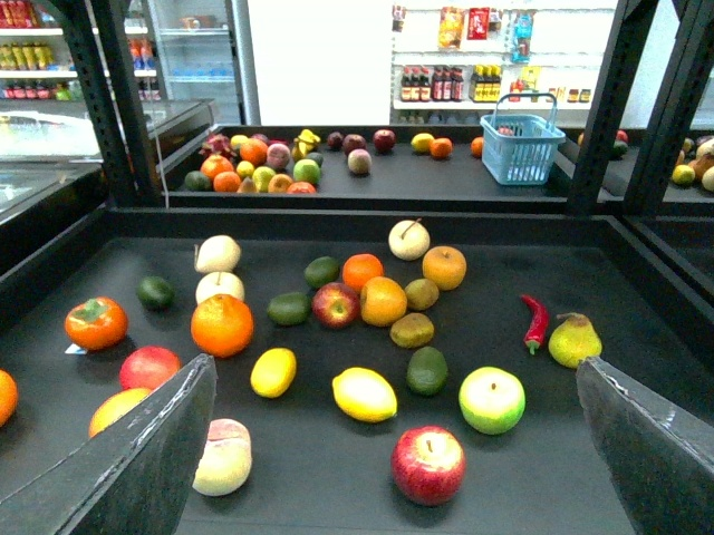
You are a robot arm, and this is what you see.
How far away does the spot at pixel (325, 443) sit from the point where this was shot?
It's roughly 0.578 meters from the lens.
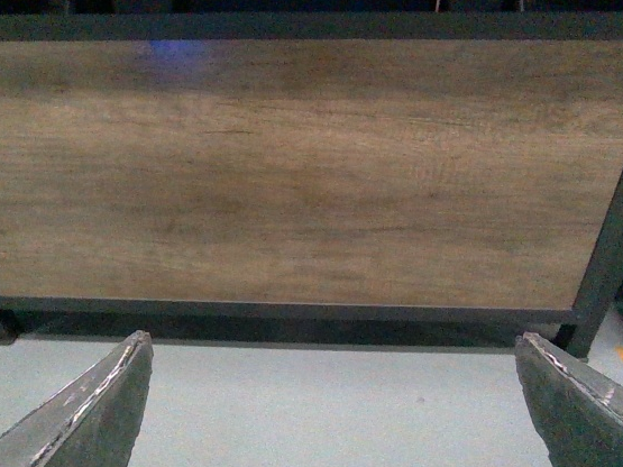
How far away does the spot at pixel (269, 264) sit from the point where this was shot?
It's roughly 0.707 meters from the lens.
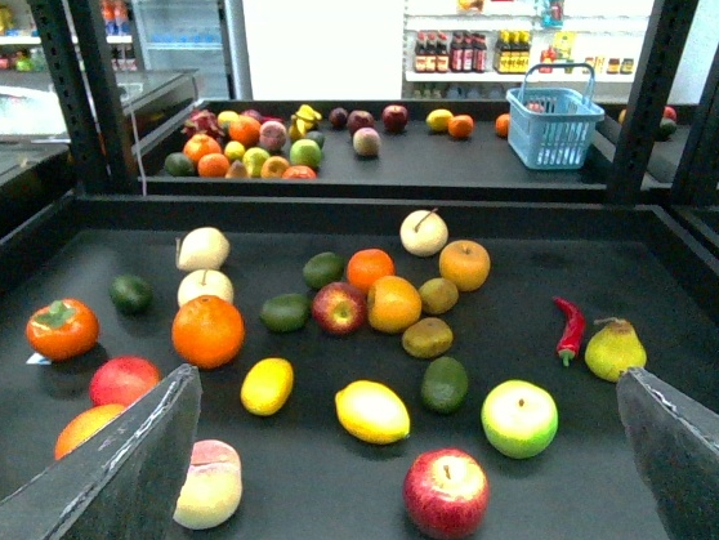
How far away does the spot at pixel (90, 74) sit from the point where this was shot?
It's roughly 1.017 meters from the lens.
